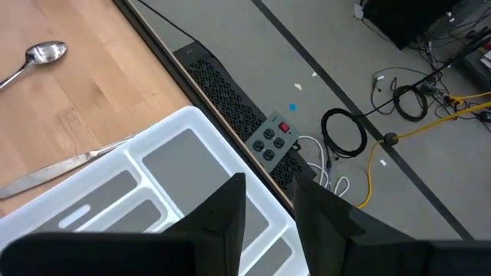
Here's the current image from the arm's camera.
Q: fingertips to the knife near (54, 171), forward component along the gripper's pointing direction only?
A: About 216 mm.
Q: How far left or right should I steer the arm to line up with the knife near (54, 171)?
A: Left: 284 mm.
